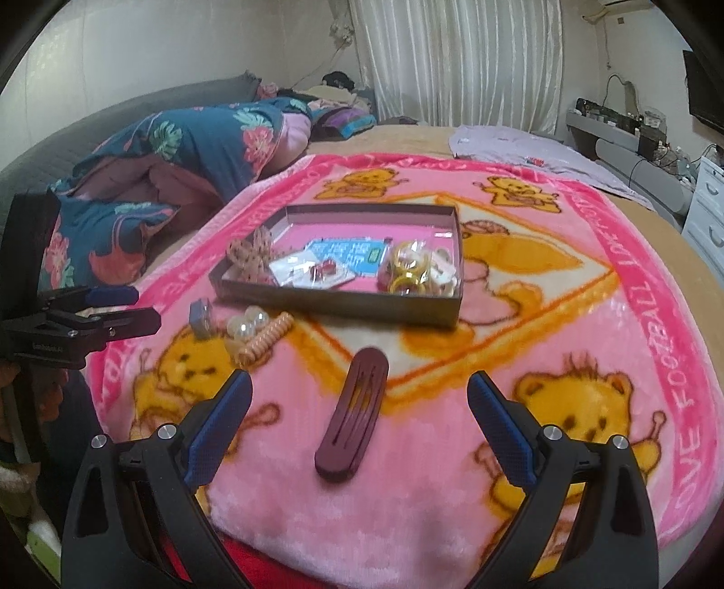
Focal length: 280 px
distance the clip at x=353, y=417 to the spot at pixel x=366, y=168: 707 millimetres
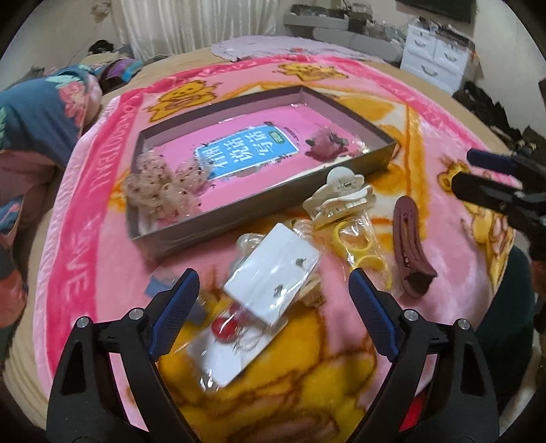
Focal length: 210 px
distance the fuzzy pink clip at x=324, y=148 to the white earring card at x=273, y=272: 168 millimetres
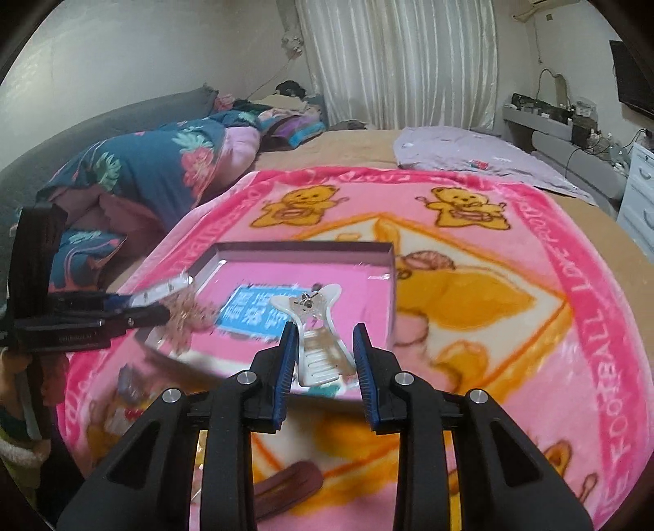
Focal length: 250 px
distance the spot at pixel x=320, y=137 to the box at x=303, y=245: 1248 millimetres
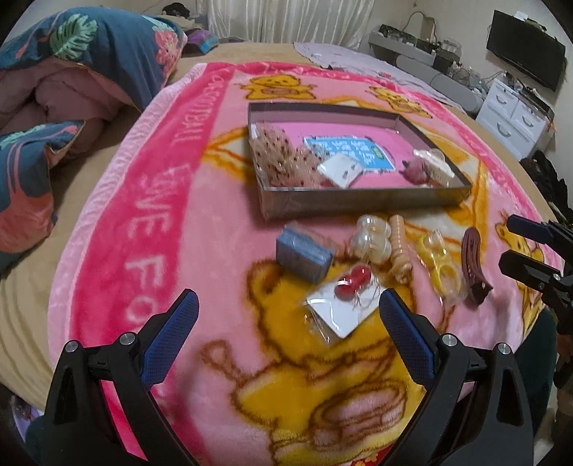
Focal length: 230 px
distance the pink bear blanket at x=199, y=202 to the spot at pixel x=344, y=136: 251 millimetres
